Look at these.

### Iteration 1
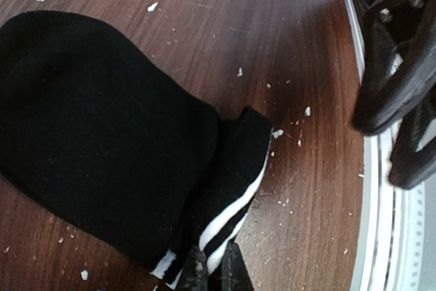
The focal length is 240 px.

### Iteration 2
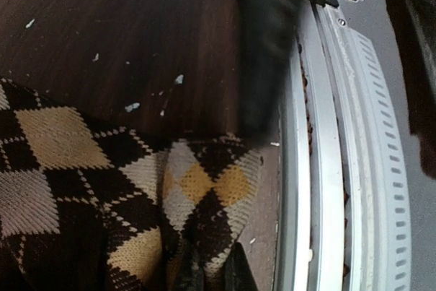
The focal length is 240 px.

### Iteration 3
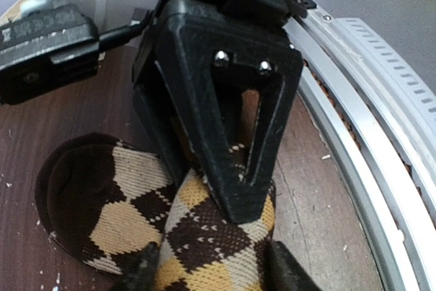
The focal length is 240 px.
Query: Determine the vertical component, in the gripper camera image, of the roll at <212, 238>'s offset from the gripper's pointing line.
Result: Up 0.7 inches.
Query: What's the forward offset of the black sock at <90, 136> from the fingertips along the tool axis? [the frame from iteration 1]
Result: 0.6 inches.
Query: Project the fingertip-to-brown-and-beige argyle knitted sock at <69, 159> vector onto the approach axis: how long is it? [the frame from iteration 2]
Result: 0.6 inches.
